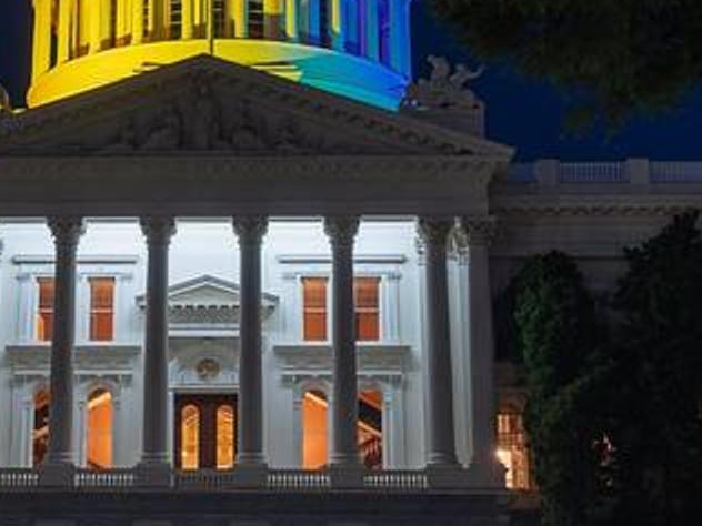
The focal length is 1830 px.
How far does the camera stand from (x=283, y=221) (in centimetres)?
6078

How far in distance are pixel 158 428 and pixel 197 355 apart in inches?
238

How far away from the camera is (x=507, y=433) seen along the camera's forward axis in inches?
2604

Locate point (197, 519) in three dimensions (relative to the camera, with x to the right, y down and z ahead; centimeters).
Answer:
(-472, 784, 5628)

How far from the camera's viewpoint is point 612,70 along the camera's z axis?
68.7 feet

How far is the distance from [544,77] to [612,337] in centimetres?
4231

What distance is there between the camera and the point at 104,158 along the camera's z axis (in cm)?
5955

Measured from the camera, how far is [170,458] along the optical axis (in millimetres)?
57648

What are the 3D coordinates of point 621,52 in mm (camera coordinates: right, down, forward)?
(3003, -2353, 20615)

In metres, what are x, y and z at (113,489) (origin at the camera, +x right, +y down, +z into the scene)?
(-7.28, 6.96, 56.24)

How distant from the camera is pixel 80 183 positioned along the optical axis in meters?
59.8

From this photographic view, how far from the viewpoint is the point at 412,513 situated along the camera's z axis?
56.6 metres

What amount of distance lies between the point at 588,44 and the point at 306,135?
40.1m

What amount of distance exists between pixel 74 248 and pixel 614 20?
41494 mm

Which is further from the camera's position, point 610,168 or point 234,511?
point 610,168

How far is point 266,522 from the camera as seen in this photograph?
5638 cm

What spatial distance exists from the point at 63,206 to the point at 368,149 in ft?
33.5

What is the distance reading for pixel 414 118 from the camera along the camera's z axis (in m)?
60.5

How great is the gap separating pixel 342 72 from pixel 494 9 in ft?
189
